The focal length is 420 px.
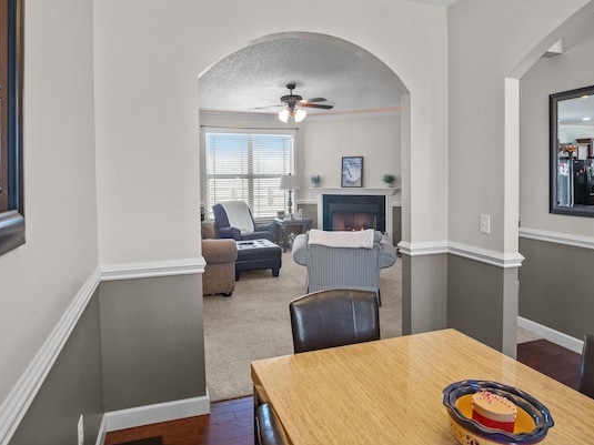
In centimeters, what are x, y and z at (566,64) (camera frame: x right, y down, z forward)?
(218, -128, 343)

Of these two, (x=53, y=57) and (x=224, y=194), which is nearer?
(x=53, y=57)

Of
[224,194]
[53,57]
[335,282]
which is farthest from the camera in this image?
[224,194]

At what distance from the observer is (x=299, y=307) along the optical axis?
6.17ft

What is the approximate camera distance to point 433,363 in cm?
158

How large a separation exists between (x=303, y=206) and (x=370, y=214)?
1.48 meters

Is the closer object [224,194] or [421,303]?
[421,303]

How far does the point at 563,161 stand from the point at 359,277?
2.06 meters

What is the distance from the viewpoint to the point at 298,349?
1853 mm

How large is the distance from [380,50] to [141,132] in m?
1.65

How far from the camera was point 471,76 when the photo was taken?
111 inches

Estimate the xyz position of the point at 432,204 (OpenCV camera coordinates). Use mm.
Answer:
(978, -129, 3055)

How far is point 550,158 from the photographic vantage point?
11.7 feet

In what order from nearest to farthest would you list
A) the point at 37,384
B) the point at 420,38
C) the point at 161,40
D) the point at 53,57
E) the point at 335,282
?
the point at 37,384
the point at 53,57
the point at 161,40
the point at 420,38
the point at 335,282

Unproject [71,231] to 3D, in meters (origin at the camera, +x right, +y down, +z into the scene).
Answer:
(-0.88, 0.03, 1.64)

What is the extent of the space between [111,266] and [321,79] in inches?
168

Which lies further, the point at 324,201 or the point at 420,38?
the point at 324,201

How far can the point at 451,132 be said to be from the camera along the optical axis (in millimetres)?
3011

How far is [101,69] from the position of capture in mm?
2259

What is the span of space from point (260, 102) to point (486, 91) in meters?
5.18

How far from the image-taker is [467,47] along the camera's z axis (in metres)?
2.83

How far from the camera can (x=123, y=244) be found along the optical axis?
2.38m

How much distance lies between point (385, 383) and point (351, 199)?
7173 mm
